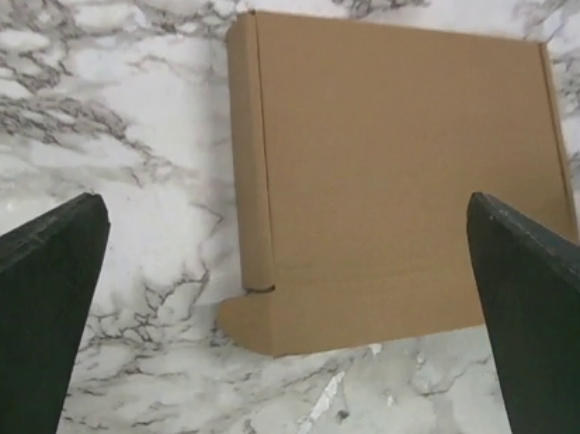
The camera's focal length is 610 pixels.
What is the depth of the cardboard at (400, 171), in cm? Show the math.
Actual span ≈ 16.0 cm
Endpoints: (396, 337), (405, 28)
Span in the image = √((405 − 396)² + (337 − 28)²) = 309 px
Distance from the camera = focal length × actual span / span in the image = 610 × 16.0 / 309 = 31.6 cm
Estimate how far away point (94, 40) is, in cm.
28.8
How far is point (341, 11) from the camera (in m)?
0.356
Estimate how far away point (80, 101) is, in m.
0.279
